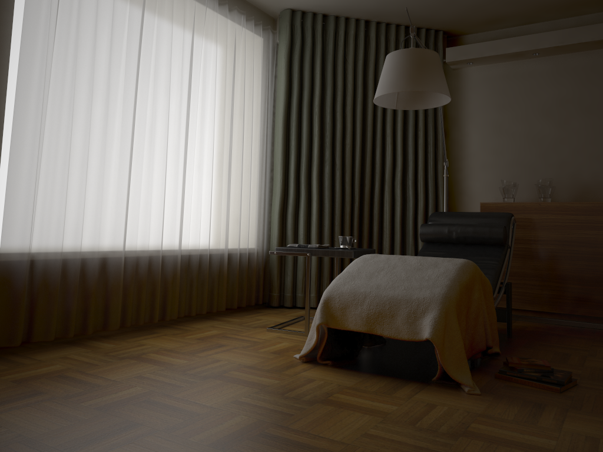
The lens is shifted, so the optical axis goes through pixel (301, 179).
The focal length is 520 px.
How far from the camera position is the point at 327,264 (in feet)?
13.9

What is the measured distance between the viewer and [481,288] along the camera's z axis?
2.59m

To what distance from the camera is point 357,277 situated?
253 cm

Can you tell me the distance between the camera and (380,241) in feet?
14.8

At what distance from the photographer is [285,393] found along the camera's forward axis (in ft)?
6.60

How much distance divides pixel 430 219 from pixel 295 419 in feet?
7.59

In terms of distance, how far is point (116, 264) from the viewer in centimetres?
295

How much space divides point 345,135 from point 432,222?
1124mm

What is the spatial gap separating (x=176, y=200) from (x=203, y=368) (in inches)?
51.5

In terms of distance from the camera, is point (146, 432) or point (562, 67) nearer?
point (146, 432)

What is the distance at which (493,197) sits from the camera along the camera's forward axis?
4546 millimetres

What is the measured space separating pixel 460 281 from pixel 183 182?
1.90 meters

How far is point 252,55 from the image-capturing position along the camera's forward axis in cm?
413

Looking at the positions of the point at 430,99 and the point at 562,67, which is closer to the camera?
the point at 430,99

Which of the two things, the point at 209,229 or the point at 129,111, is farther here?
the point at 209,229

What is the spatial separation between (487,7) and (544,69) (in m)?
0.75

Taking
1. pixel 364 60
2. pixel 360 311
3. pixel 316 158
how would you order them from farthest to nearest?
pixel 364 60 > pixel 316 158 > pixel 360 311

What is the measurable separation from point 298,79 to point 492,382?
2827mm

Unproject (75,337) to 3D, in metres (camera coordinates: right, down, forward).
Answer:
(-1.25, 0.88, 2.88)

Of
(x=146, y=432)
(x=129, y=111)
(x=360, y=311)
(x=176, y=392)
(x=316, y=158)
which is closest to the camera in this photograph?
(x=146, y=432)

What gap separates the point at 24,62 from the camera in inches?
101

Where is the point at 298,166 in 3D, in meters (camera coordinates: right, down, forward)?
(-0.02, -0.10, 4.34)

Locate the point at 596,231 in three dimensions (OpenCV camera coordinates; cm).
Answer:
(211, 37, 372)
